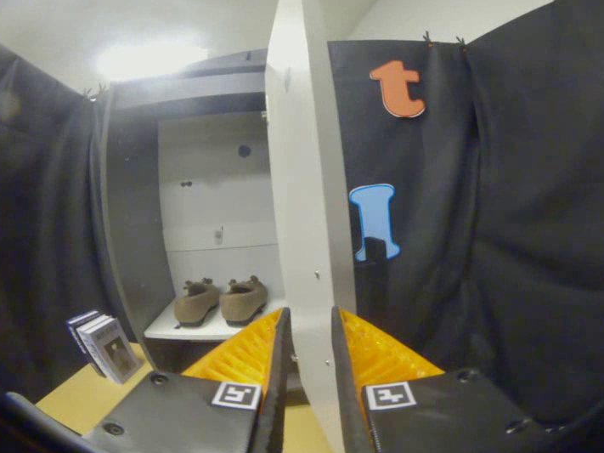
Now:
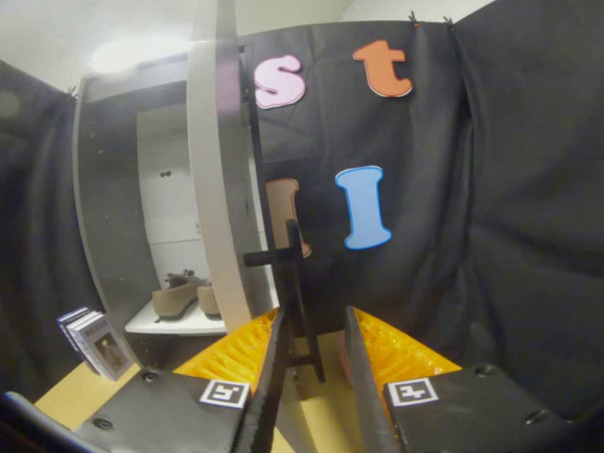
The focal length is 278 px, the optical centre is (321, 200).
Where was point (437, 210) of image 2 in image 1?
[444, 226]
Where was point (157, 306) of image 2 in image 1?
[178, 312]
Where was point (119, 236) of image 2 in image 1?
[143, 244]
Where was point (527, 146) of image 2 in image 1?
[531, 168]
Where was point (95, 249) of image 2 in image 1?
[122, 256]
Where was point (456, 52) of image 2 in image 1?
[467, 73]
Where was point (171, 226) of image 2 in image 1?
[191, 235]
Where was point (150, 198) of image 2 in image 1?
[169, 207]
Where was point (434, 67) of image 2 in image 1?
[446, 88]
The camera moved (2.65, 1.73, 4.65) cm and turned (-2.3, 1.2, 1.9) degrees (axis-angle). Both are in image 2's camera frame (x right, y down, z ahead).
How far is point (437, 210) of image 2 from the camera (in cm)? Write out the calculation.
Match in image 1: (444, 226)
Lens distortion: too large to triangulate
Estimated depth ≈ 85.2 cm
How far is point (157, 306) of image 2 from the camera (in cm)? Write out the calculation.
Match in image 1: (178, 312)
Lens distortion: too large to triangulate
Estimated depth ≈ 43.8 cm
